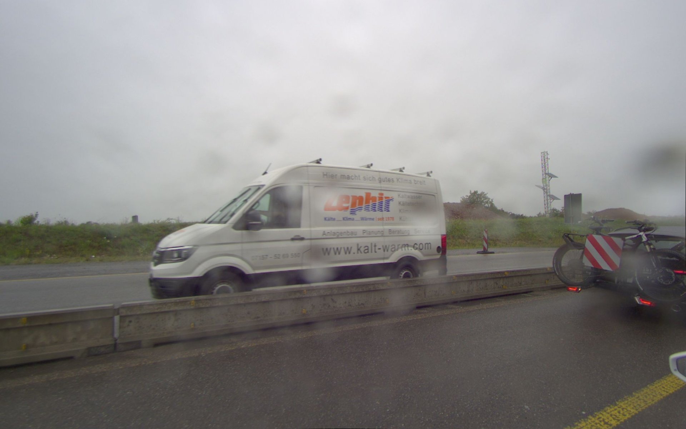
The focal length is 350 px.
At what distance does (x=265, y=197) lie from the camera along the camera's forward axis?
19.6 ft

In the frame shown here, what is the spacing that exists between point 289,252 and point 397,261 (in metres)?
2.26

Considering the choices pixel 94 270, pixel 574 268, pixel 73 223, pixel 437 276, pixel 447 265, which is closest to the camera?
pixel 574 268

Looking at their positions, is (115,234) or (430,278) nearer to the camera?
(430,278)

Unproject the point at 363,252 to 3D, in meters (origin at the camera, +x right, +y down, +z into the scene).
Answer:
(0.34, 0.66, 6.74)

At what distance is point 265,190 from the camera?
19.4 ft

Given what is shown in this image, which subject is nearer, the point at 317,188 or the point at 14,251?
the point at 317,188

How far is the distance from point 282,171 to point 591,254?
16.2 ft

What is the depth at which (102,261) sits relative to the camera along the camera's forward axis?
1213 centimetres

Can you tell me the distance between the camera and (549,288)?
5.42 m

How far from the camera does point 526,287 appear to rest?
555 centimetres

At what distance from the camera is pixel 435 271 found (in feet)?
23.8

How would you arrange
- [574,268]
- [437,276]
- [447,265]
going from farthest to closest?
[447,265] > [437,276] > [574,268]

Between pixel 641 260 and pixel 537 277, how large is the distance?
4.26 ft

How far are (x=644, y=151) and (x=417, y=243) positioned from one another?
3913mm

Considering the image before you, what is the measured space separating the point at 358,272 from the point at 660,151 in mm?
4747

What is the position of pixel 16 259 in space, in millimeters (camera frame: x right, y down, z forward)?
(-12104, 1510, 12959)

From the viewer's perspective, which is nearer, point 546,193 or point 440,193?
point 546,193

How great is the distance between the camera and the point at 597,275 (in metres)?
5.12

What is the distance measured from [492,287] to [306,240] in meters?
3.94

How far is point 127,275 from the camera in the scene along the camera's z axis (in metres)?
9.24

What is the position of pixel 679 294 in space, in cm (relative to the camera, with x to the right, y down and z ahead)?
(456, 101, 480)

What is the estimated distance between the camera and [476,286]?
23.0 ft
